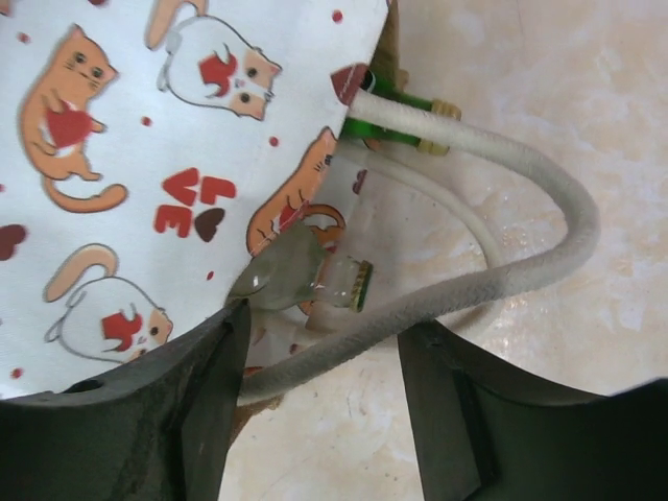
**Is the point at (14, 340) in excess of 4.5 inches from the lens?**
Yes.

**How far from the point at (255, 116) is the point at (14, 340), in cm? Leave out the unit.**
12.4

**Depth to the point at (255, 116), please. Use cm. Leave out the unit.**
15.1

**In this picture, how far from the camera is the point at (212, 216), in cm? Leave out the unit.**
15.7

